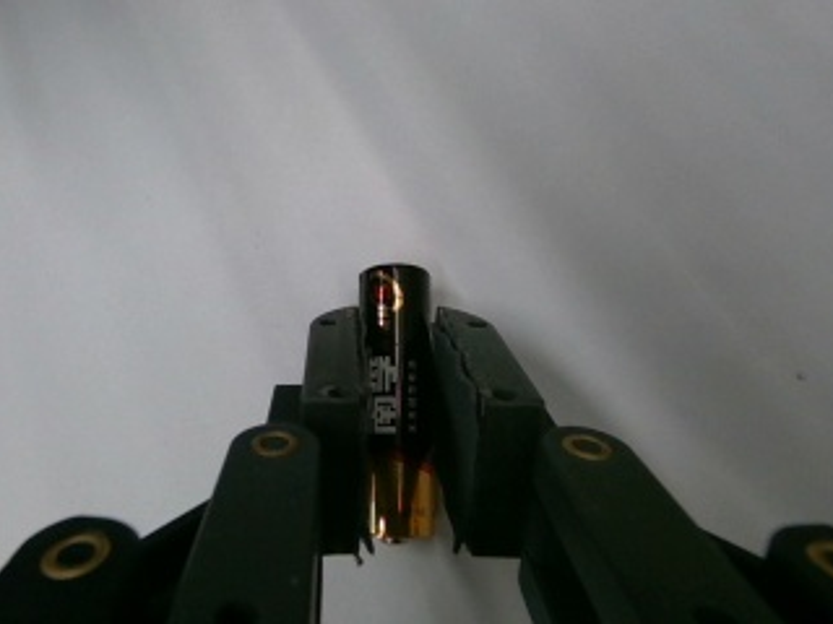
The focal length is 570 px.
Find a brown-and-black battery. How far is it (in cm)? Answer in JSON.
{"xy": [391, 282], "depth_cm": 9.4}
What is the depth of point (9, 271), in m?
0.149
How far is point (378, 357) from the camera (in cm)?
9.2
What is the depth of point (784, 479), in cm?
9.3
